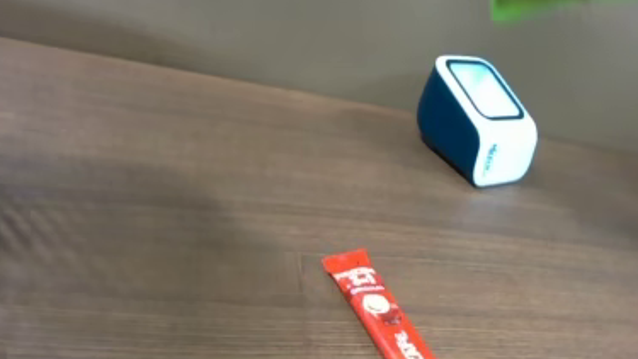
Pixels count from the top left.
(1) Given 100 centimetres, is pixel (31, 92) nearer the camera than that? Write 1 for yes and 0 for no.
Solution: 1
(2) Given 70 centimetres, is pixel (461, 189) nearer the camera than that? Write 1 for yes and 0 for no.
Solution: 1
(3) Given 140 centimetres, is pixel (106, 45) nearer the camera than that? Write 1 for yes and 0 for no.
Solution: 1
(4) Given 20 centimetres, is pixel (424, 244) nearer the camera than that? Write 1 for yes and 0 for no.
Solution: 0
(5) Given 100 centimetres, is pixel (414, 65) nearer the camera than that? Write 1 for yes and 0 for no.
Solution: 1
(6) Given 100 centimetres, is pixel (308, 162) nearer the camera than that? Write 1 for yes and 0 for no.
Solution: 1
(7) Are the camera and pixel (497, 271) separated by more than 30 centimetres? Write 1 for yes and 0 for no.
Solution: 1
